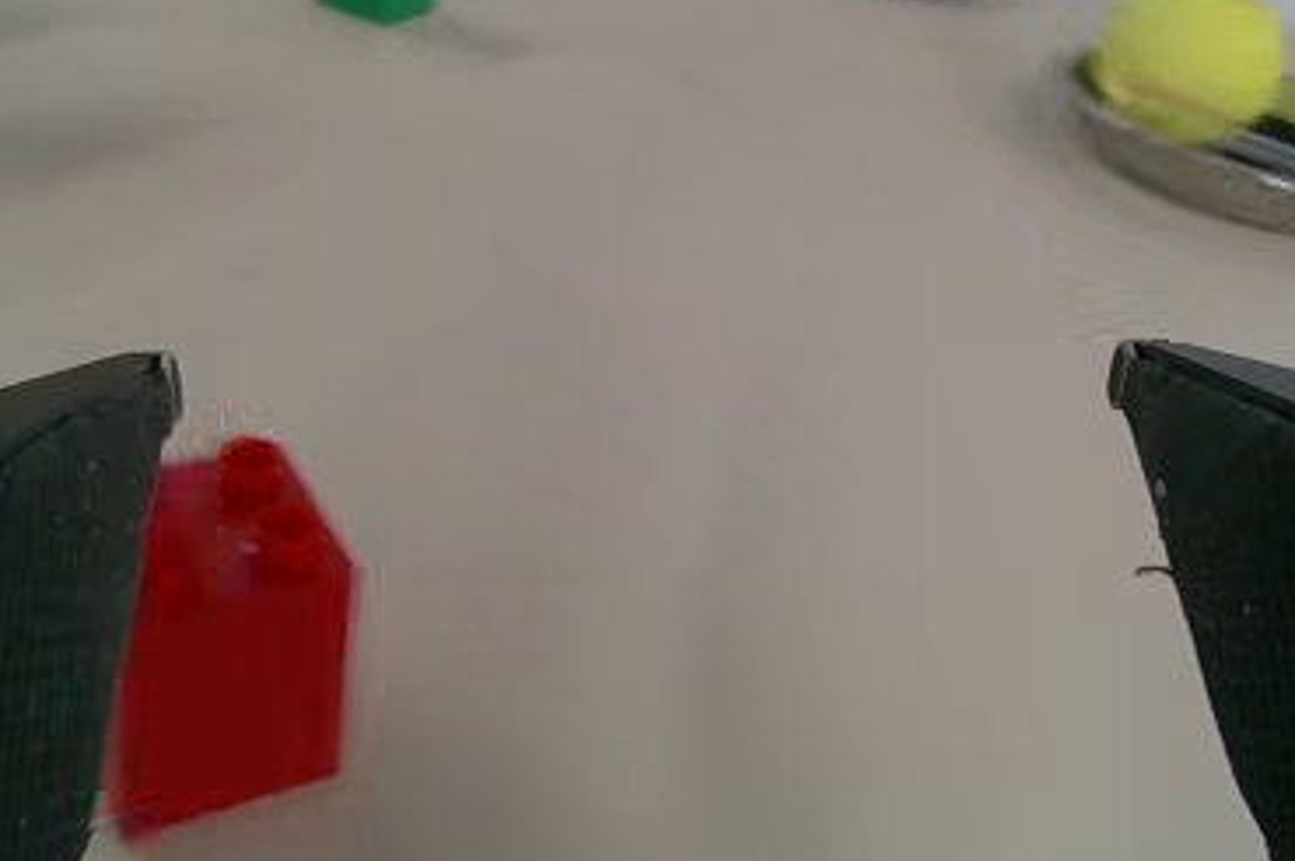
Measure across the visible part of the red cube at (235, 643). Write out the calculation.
Real span: about 5.1 cm
Edge pixels: (222, 807), (253, 437)
Apparent span = sqrt((253 - 222)^2 + (807 - 437)^2) = 371 px
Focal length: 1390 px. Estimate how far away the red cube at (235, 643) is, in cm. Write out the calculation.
Depth = focal length * real span / apparent span = 1390 * 5.1 / 371 = 19.1 cm
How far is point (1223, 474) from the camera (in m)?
0.089
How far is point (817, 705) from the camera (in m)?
0.228
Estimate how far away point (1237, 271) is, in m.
0.418
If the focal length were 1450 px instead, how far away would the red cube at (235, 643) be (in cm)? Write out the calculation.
Depth = focal length * real span / apparent span = 1450 * 5.1 / 371 = 19.9 cm
